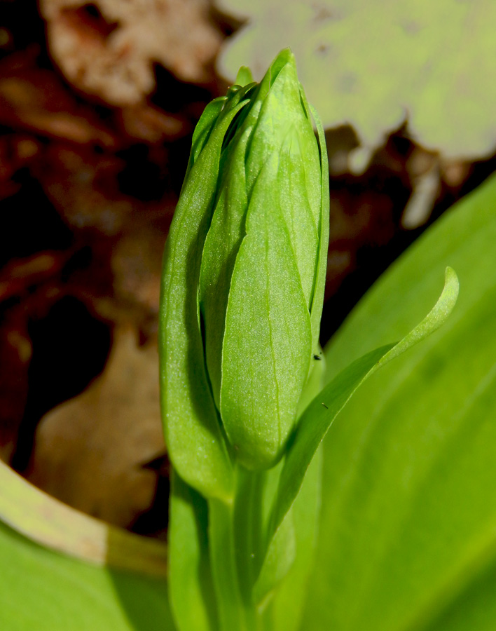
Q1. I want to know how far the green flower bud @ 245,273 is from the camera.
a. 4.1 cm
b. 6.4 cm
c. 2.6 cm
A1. b

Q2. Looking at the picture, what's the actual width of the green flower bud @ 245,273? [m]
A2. 0.013 m

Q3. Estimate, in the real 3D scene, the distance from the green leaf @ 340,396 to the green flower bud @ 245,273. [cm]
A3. 1.3 cm

